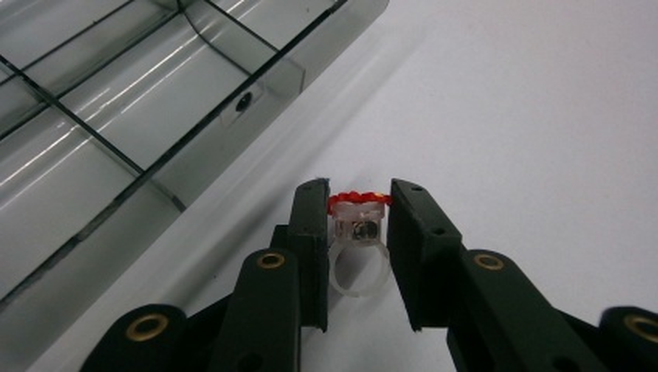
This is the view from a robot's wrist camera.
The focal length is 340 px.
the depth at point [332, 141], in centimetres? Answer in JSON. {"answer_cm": 14}
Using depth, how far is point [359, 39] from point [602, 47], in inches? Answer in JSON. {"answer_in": 5}
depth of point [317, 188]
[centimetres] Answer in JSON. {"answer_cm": 10}
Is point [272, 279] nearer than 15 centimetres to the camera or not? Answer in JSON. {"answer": true}
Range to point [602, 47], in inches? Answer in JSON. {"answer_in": 7}
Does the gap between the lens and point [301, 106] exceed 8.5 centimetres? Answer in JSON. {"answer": true}
